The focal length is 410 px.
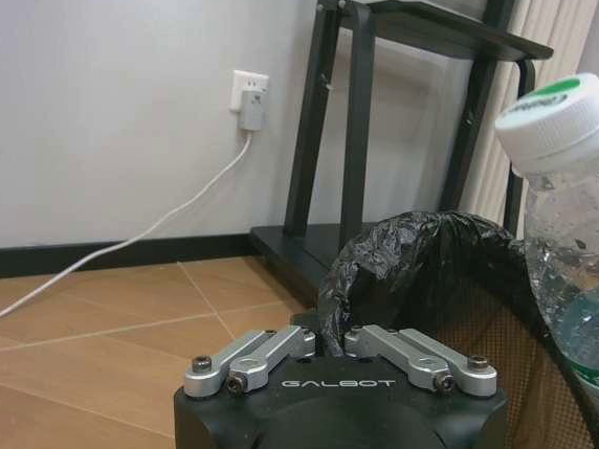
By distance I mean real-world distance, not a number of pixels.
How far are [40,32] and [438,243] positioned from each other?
2.433ft

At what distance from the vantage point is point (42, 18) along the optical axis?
0.675 meters

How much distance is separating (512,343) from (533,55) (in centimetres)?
88.0

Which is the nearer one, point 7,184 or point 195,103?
point 7,184

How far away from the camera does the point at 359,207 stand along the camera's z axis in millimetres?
774

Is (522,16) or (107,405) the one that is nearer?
(107,405)

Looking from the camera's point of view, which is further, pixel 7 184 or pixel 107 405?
pixel 7 184

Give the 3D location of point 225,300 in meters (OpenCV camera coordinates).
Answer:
(-0.147, 0.152, 0.824)

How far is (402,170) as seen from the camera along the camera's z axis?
1.246 metres

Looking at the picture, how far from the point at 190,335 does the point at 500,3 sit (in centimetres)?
107.6

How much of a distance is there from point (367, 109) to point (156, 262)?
55.2 cm

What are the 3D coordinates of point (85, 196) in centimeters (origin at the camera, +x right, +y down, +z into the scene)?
(-41.5, -5.5, 80.2)

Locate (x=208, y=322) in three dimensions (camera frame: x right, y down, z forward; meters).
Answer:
(-0.163, 0.177, 0.743)

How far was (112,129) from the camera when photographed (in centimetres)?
78.7

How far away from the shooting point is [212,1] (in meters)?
0.801

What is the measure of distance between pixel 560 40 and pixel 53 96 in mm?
1323

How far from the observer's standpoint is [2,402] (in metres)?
0.509

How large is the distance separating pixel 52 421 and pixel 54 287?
1.114 feet

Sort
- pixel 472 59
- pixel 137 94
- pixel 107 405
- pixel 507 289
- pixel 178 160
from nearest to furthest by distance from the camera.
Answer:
1. pixel 507 289
2. pixel 107 405
3. pixel 137 94
4. pixel 178 160
5. pixel 472 59

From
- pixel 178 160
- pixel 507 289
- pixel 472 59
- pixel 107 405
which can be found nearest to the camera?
pixel 507 289

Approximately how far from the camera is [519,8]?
43.00 inches

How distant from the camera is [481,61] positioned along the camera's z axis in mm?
1083

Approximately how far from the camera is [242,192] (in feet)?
3.213
